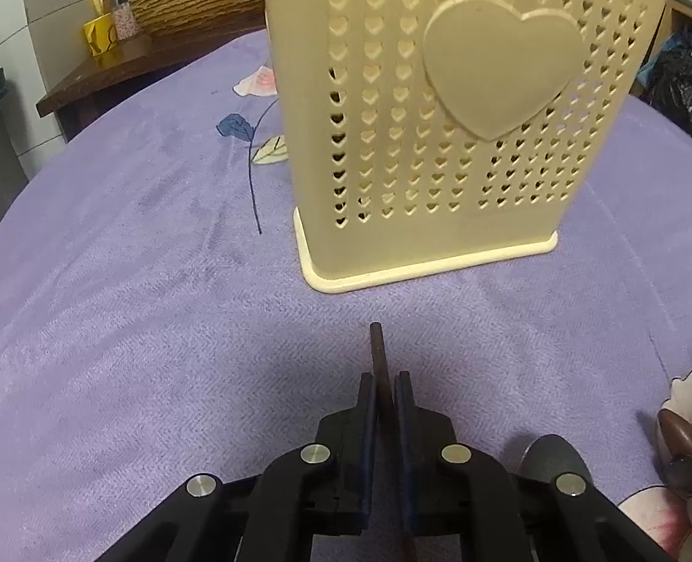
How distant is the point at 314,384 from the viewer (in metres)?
0.134

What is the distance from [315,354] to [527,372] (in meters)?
0.086

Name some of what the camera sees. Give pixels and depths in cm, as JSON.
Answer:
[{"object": "brown chopstick", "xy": [379, 361], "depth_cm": 13.7}, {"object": "cream heart-pattern utensil holder", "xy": [445, 116], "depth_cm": 10.2}]

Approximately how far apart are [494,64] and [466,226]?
7.4 centimetres

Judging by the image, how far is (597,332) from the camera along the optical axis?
5.56 inches

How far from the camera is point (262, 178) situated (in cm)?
21.2

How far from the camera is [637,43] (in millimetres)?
78

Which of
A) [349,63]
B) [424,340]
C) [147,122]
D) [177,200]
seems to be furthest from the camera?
[147,122]

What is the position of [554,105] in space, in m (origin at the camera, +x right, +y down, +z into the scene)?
(0.070, -0.062, 0.102)

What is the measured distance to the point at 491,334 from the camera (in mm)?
144

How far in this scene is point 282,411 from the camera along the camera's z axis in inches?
5.04

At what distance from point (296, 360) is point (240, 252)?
6.5 cm

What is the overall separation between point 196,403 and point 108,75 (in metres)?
0.723

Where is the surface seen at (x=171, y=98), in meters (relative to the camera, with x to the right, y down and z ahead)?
(-0.181, -0.184, 0.312)

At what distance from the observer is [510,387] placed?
0.129 meters

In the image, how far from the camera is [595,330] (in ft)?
0.465

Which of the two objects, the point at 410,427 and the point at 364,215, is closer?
the point at 410,427

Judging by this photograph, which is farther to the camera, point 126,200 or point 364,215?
point 126,200
